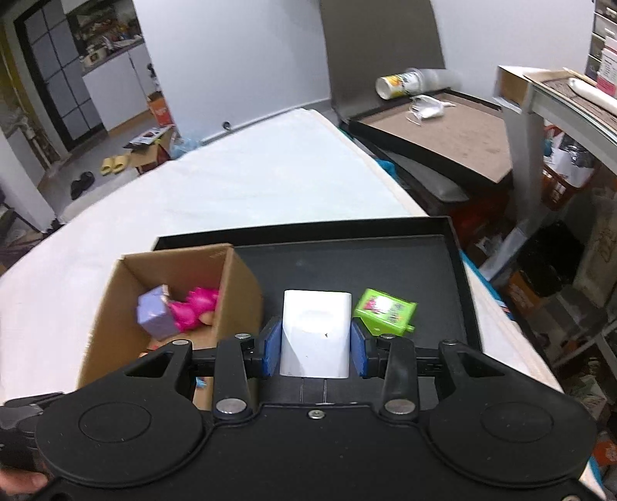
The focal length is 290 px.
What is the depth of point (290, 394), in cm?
24.8
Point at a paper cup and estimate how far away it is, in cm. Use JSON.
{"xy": [401, 83], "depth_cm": 58.5}
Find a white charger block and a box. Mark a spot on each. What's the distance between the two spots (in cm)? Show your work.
White charger block: at (315, 333), depth ~ 12.1 cm
Box: at (116, 293), depth ~ 24.5 cm
Gap across the image ~ 20.7 cm
Depth gap = 24.5 - 12.1 = 12.4 cm
Straight-line distance = sqrt(gap across the image**2 + depth gap**2) = sqrt(20.7**2 + 12.4**2) = 24.1 cm
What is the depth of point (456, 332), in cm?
25.8
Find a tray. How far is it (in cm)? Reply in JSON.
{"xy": [347, 258], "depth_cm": 32.8}
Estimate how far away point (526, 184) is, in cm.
31.6
